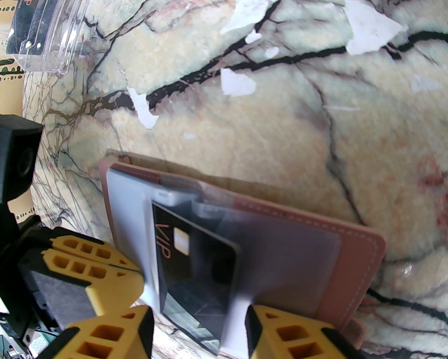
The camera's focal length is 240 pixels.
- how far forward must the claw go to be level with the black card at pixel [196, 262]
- 1.3 cm.
